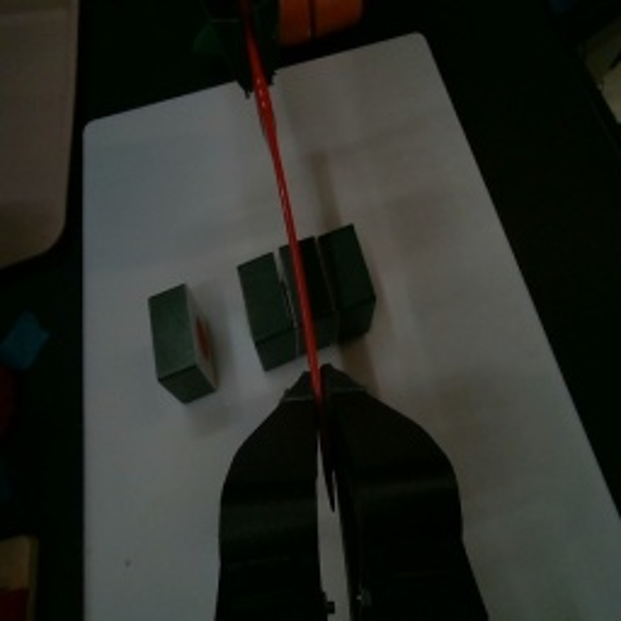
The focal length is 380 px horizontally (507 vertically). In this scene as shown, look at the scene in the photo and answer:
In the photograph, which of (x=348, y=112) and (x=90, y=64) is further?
(x=90, y=64)

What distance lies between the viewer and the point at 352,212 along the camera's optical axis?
22.8cm

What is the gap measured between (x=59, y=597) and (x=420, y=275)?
0.701 feet

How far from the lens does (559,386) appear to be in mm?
184

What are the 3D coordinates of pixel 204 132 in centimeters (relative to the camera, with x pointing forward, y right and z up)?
(26.0, -7.5, 9.4)

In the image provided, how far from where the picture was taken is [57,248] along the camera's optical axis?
23.6cm

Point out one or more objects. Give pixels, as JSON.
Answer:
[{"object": "knife", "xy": [285, 195]}]

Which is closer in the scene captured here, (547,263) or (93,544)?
(93,544)

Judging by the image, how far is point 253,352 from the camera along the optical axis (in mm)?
201

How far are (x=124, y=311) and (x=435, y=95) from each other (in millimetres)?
228

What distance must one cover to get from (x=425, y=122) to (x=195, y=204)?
157 mm

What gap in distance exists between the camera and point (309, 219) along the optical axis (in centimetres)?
22.9

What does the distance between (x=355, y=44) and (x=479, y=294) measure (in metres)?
0.17

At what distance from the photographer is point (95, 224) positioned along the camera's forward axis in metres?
0.24

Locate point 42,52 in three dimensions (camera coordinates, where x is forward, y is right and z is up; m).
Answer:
(0.300, -0.219, 0.158)

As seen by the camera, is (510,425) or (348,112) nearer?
(510,425)

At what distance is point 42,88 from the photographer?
0.28 meters

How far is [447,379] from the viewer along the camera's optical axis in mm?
189
